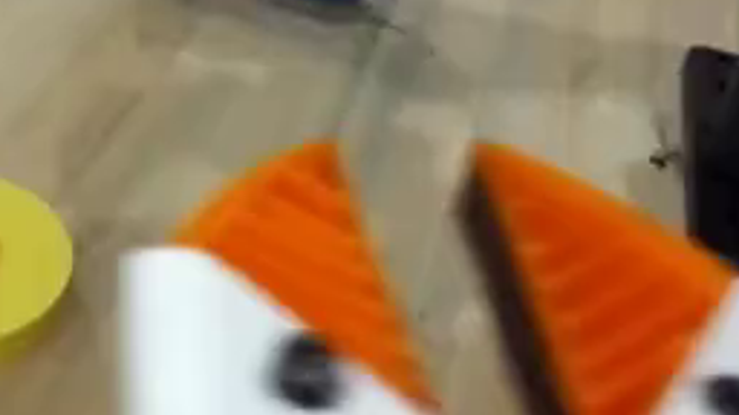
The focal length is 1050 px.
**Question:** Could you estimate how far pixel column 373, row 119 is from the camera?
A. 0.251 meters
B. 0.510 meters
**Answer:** B

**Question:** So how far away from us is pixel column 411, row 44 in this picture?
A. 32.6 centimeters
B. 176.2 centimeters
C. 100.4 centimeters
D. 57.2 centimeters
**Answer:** D

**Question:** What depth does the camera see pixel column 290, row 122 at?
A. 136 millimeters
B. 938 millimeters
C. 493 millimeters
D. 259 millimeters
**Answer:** C

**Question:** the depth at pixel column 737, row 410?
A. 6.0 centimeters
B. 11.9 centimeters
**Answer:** B

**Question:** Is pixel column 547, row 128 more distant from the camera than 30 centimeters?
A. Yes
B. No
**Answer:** A

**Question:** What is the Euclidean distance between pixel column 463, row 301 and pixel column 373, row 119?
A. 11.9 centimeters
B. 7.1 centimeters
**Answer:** A

